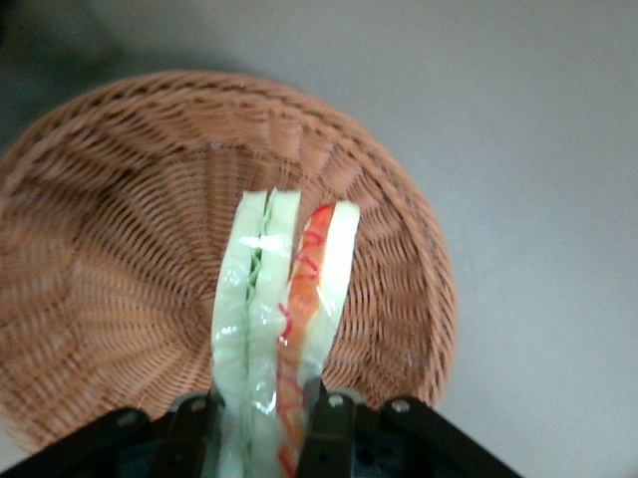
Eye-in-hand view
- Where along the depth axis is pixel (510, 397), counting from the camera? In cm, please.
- 30.7 centimeters
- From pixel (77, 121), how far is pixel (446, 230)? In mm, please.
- 233 millimeters
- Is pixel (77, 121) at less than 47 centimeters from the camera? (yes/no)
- yes
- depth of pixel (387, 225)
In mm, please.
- 233 millimeters
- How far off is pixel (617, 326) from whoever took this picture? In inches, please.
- 11.5 inches
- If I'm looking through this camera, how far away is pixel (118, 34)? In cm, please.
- 23.8 centimeters
